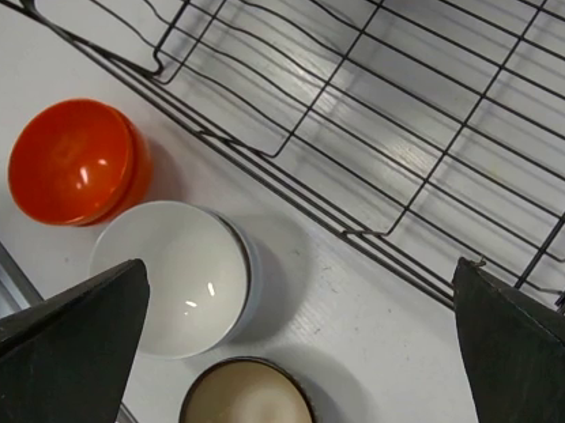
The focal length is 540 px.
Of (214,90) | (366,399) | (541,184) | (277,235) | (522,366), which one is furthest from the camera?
(214,90)

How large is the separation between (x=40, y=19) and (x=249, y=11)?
0.588 feet

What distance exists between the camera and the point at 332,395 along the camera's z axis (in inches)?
17.14

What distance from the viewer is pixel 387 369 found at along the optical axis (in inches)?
16.62

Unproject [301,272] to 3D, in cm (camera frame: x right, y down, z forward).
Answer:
(1.7, 5.2, 45.7)

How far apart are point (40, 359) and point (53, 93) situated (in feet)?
1.786

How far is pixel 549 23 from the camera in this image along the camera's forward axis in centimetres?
40.5

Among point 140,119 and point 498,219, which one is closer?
point 498,219

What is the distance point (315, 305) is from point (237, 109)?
0.191m

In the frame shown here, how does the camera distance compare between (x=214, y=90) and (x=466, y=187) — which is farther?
(x=214, y=90)

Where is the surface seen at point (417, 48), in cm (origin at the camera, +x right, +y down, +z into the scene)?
(11.3, -13.6, 44.0)

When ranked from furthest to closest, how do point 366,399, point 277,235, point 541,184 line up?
1. point 277,235
2. point 366,399
3. point 541,184

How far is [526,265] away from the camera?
392 mm

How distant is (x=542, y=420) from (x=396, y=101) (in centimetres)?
37.9

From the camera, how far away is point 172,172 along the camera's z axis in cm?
51.5

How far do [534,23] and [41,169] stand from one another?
437 mm

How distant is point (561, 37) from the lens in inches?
15.75

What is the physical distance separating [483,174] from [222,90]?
0.247 m

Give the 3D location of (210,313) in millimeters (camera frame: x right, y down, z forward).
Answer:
(-58, 84, 444)

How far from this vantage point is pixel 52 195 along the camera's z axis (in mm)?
490

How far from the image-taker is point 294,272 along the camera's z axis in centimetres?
46.0

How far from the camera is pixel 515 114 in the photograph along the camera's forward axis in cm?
40.5

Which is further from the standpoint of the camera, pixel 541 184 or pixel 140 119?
pixel 140 119
